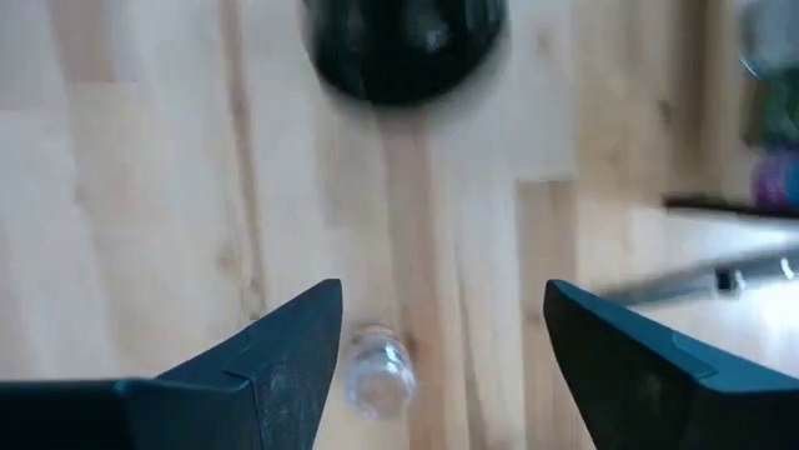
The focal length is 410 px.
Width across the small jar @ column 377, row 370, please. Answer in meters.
0.039 m

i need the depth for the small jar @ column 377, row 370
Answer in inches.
8.7 in

